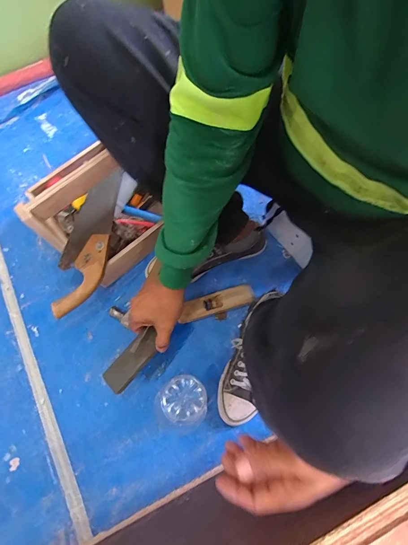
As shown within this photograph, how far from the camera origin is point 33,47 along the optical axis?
84.0 centimetres

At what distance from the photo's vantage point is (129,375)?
0.57 meters

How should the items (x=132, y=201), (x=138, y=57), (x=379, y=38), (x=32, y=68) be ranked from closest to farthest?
1. (x=379, y=38)
2. (x=138, y=57)
3. (x=132, y=201)
4. (x=32, y=68)

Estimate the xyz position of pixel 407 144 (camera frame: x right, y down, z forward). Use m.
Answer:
(0.165, -0.104, 0.250)

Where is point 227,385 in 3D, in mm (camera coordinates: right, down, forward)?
(48, 232, 632)

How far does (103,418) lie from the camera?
648 millimetres

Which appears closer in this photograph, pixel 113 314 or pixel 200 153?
pixel 200 153

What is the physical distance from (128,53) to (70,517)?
79.6cm

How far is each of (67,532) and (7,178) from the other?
0.81 m

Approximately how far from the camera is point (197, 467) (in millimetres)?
611

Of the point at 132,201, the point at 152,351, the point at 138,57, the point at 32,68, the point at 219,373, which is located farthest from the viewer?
the point at 32,68

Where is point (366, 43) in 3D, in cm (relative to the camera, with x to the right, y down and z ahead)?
(11.5, -16.2, 21.8)

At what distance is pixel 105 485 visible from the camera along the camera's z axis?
0.62m

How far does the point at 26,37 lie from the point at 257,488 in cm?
110.3

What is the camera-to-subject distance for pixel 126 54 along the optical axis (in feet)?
1.28

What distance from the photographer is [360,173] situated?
314 mm

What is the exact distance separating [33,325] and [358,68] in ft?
2.42

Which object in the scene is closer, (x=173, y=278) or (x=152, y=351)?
(x=173, y=278)

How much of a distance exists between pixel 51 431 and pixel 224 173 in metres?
0.62

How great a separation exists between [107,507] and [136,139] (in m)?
0.68

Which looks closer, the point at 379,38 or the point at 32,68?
the point at 379,38

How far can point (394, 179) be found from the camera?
11.56 inches

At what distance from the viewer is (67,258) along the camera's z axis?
643 millimetres
